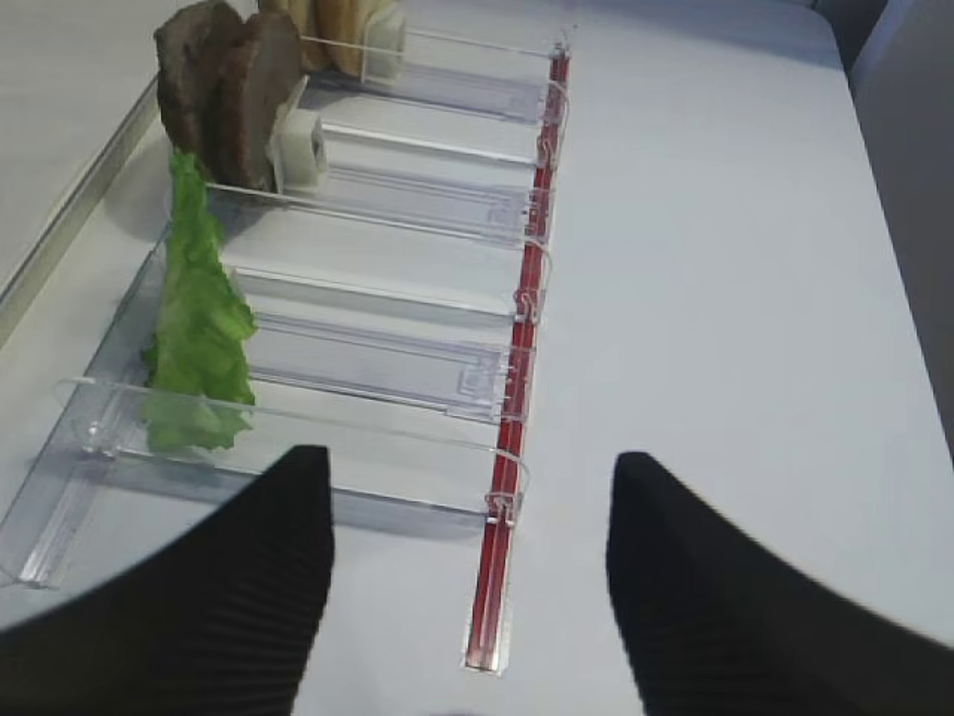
**How much should the hand move in the plane at right angles to the fingers to point right at the patties at (225, 90)?**
107 mm to the left / 50 mm up

**What is the remaining forward travel for the fingers to reach the patties at (225, 90)?**
226 mm

